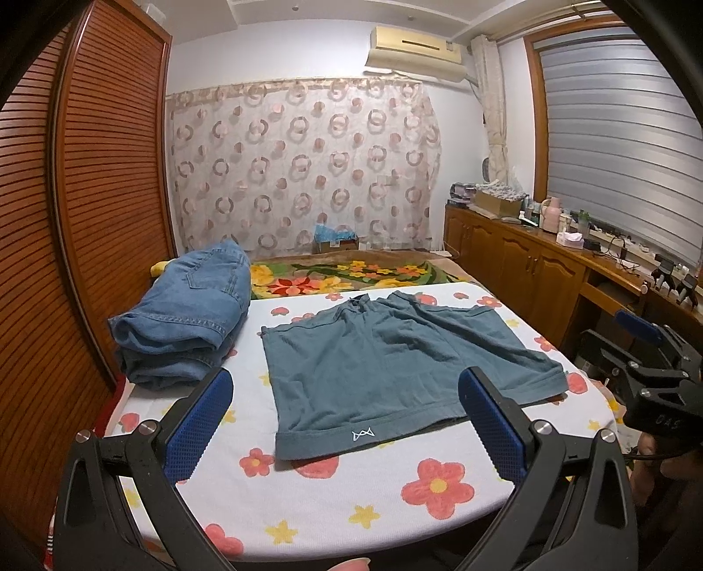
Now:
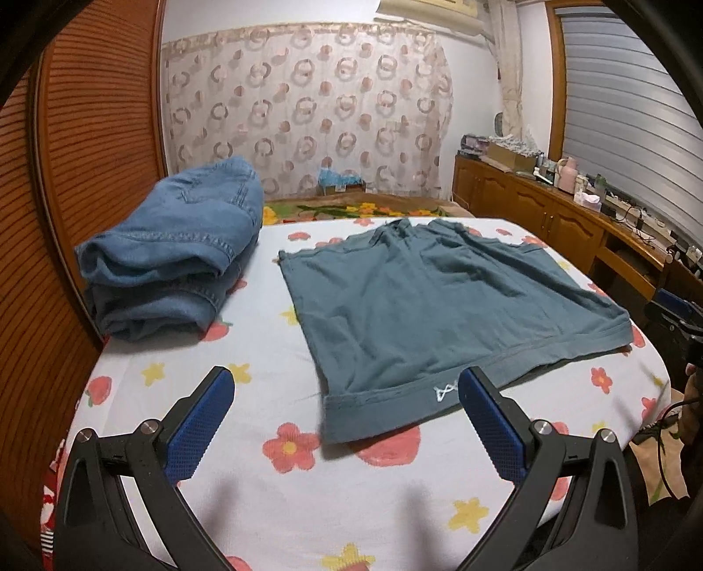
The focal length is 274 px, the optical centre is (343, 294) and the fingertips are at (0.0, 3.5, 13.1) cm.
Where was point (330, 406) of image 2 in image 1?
[278, 438]
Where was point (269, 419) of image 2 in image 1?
[245, 444]
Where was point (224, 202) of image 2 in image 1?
[218, 291]
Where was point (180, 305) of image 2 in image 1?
[188, 368]
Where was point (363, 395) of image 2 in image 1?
[300, 433]
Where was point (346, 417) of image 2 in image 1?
[288, 445]
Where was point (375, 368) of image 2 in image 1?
[312, 417]
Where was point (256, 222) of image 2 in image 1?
[243, 304]
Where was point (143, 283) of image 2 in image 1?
[163, 353]
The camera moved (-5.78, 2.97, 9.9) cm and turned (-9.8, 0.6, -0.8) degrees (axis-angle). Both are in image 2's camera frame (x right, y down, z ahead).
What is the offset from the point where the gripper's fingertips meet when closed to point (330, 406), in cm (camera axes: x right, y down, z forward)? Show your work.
Match in image 1: (278, 438)
Lens distortion: too large to triangulate
Estimated depth ≈ 15.8 cm
Right of the camera ≈ -0.8 cm
Down from the camera ≈ 6.8 cm
From the fingertips = (right, down, depth) − fingertips = (-0.8, 6.8, 15.8) − (0.0, 3.5, 13.1) = (-0.8, 3.3, 2.7) cm
If I closed now, would that point be between the fingertips? no
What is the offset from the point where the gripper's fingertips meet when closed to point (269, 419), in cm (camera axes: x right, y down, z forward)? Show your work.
Match in image 1: (245, 444)
Lens distortion: too large to triangulate
Estimated depth ≈ 16.1 cm
Right of the camera ≈ -4.9 cm
Down from the camera ≈ 8.2 cm
From the fingertips = (right, down, depth) − fingertips = (-4.9, 8.2, 16.1) − (0.0, 3.5, 13.1) = (-4.9, 4.7, 3.0) cm
If I closed now, would that point be between the fingertips? no
